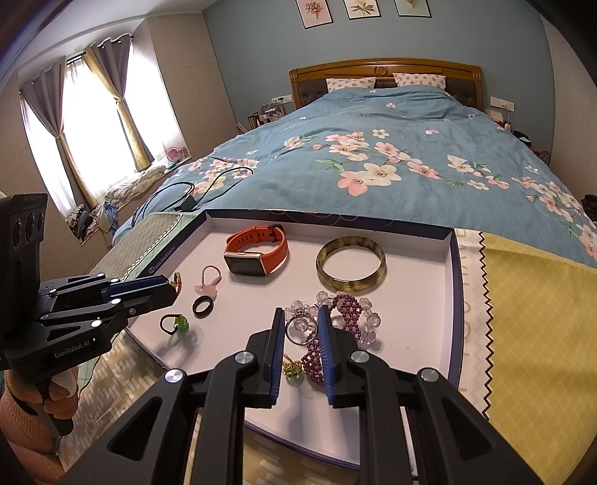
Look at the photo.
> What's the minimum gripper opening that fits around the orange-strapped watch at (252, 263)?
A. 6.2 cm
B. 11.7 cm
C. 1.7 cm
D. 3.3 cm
A.
